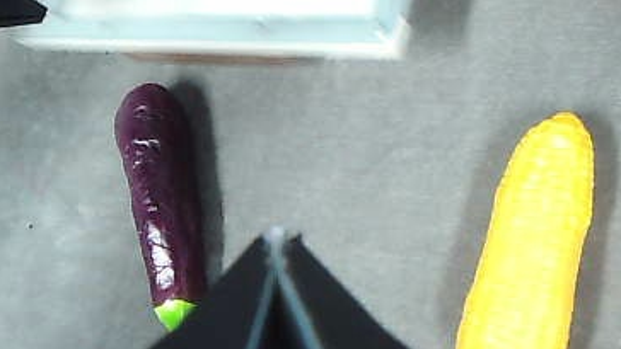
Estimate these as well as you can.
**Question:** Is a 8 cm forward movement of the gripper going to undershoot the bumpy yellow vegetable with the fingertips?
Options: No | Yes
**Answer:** Yes

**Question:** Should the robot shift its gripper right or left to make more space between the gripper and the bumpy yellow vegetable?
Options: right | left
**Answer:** left

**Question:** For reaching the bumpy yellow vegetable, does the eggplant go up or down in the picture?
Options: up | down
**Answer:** down

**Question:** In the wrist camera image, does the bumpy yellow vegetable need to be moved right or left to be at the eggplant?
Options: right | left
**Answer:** left

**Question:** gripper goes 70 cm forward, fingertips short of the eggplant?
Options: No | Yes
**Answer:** No

